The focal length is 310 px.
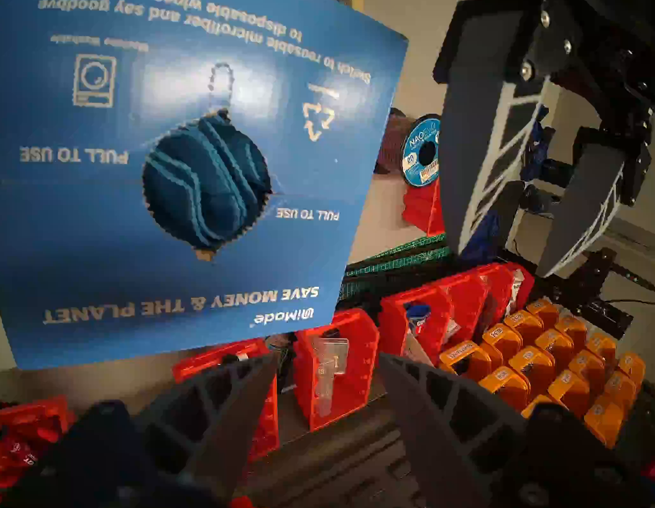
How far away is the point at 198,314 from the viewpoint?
15.7 cm

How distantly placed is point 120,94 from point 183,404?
10.7cm

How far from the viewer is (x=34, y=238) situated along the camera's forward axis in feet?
0.338

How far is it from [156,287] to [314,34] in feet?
0.438

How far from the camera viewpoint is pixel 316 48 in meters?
0.133

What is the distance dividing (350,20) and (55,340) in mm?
198

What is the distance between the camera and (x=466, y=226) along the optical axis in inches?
4.36

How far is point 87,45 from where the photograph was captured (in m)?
0.088

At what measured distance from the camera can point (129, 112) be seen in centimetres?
10.6

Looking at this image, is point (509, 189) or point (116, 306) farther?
point (509, 189)

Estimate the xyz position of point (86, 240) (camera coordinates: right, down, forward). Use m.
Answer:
(-0.097, -0.006, 0.115)

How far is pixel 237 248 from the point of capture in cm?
15.4

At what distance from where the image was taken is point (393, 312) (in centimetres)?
46.8

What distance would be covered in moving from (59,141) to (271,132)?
8.3 centimetres

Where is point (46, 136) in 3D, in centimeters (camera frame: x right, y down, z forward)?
(-9.9, -4.3, 9.3)

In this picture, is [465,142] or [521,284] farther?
[521,284]

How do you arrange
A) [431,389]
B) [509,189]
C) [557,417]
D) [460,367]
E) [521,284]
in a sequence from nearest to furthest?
[557,417] < [431,389] < [460,367] < [521,284] < [509,189]
